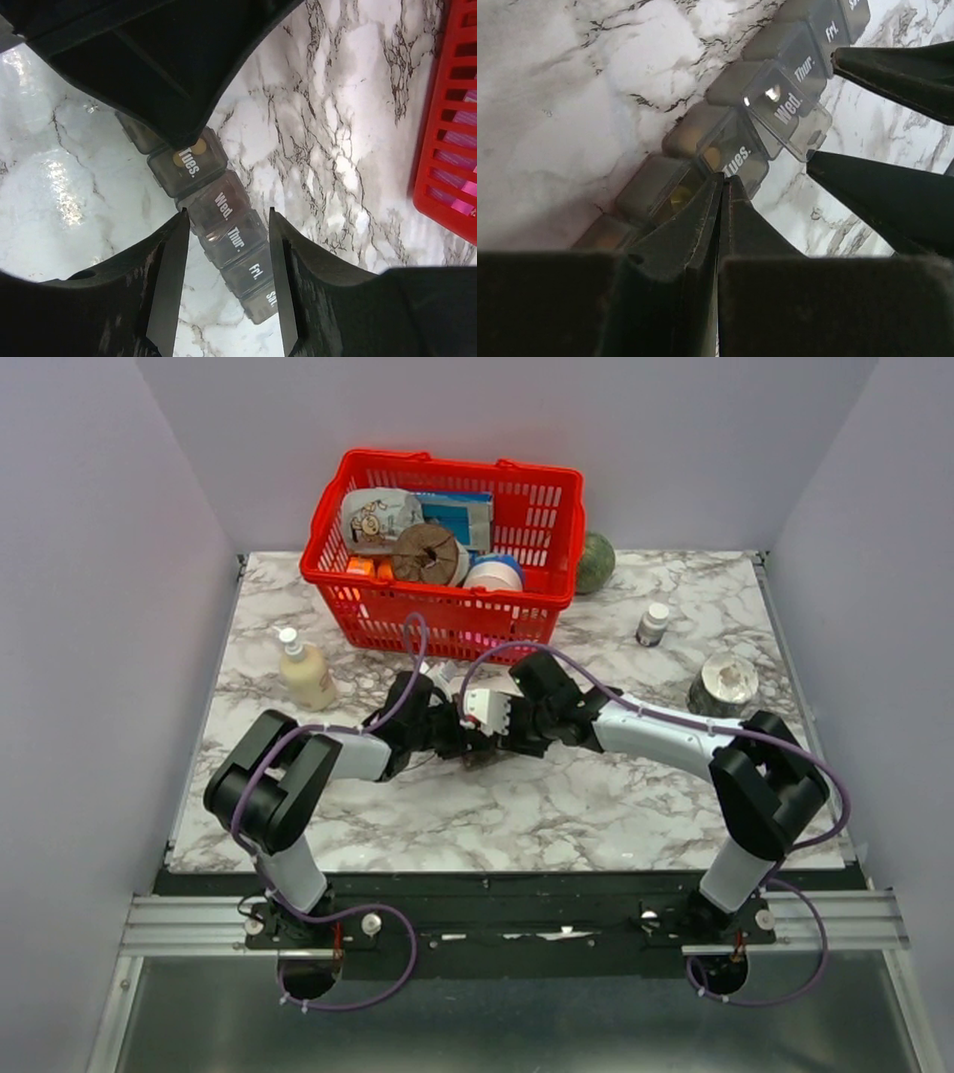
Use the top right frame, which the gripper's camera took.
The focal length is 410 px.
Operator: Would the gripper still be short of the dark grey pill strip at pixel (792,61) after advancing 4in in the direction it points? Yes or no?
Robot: no
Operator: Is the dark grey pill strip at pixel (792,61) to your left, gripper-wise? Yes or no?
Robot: no
